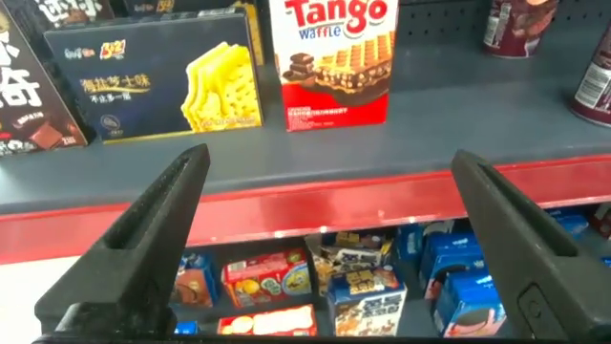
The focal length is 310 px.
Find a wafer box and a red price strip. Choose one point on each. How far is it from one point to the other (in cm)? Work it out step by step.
Wafer box: pixel (333, 58), depth ≈ 25.4 cm
Red price strip: pixel (315, 206), depth ≈ 25.0 cm
Difference across the image ≈ 12.1 cm
Depth difference = 25.4 - 25.0 = 0.4 cm
Distance = √(difference across the image² + depth difference²) = √(12.1² + 0.4²) = 12.1 cm
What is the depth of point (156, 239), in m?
0.08
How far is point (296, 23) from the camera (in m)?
0.24
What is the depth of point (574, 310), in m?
0.07
